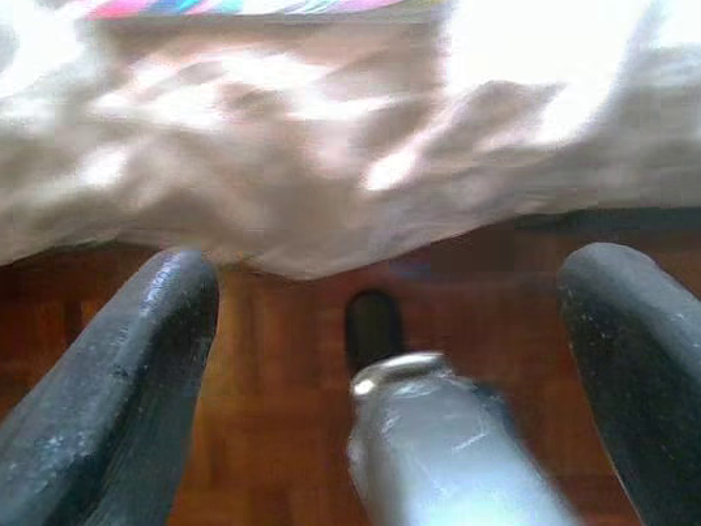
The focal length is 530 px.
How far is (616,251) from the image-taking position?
0.093 meters

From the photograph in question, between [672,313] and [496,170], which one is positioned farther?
[496,170]

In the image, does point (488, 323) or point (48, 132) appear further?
point (488, 323)

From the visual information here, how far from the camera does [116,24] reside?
0.232 m

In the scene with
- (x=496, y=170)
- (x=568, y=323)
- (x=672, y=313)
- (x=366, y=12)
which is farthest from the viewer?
(x=496, y=170)

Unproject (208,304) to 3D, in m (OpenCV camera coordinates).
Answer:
(-0.026, 0.008, 0.097)

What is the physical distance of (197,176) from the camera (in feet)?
0.836

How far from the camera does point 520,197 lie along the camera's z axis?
0.264 meters

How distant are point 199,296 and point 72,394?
3.2 cm

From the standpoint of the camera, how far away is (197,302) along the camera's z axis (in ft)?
0.297

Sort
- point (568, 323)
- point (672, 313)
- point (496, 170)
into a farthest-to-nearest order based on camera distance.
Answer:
point (496, 170)
point (568, 323)
point (672, 313)

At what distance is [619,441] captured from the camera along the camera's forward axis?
8.3 cm

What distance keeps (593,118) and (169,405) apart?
224mm

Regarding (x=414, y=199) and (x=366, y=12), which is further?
(x=414, y=199)

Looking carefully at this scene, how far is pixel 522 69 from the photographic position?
22.5 centimetres

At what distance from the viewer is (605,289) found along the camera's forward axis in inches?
3.43

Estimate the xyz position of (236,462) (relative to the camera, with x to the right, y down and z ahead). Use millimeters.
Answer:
(-157, 276, 729)

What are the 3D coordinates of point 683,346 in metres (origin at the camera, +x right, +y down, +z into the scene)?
(0.044, 0.011, 0.068)

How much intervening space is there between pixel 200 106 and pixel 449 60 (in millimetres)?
113

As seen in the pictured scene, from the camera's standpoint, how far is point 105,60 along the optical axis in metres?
0.236

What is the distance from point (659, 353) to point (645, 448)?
1.6 centimetres

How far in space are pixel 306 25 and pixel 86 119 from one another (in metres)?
0.113
